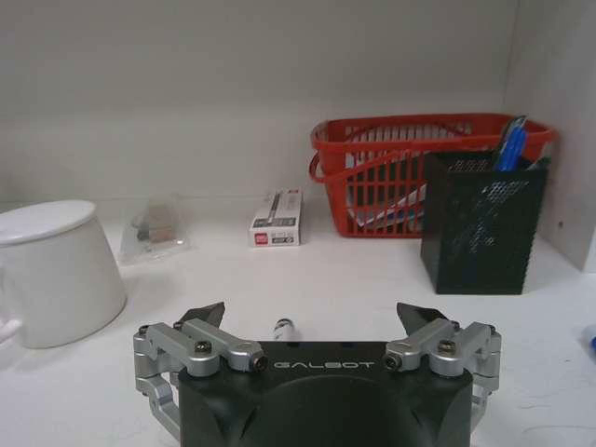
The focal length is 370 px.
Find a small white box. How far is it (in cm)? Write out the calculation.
Position in the image: (276, 223)
Edges: (253, 217), (299, 217)
Size in pixels = 299 - 253 = 46 px
Physical size ≈ 5.7 cm
Distance from the camera = focal length · physical size / size in pixels = 370 · 5.7 / 46 = 45.8 cm
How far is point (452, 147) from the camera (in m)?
0.347
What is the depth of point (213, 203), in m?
0.577
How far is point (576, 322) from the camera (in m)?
0.272
